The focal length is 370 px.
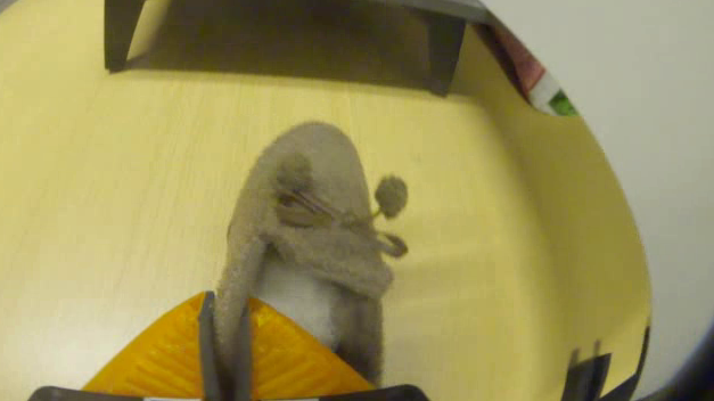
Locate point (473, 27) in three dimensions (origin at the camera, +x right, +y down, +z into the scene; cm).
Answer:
(21.5, -30.4, 53.7)

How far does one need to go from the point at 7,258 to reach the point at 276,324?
0.216 m

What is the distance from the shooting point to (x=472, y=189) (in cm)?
34.3

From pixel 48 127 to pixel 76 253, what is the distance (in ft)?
0.458

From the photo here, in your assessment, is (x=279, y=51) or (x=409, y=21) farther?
(x=409, y=21)

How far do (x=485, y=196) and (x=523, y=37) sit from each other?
6.58 inches

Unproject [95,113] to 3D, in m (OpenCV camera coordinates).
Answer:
(-0.221, -0.084, 0.254)

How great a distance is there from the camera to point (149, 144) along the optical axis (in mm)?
260

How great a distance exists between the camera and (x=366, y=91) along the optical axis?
368mm

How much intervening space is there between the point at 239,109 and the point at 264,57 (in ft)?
0.295

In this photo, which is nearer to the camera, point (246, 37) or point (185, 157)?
point (185, 157)

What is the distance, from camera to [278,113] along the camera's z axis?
317 millimetres

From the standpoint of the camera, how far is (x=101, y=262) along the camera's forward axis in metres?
0.206

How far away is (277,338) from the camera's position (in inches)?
4.62

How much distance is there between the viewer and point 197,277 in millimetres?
227

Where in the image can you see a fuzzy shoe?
(316, 235)

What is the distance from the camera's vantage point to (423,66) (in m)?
0.425

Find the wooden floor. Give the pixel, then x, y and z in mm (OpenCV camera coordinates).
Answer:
[6,189], at (-263, 0, 193)

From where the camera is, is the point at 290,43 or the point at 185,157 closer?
the point at 185,157
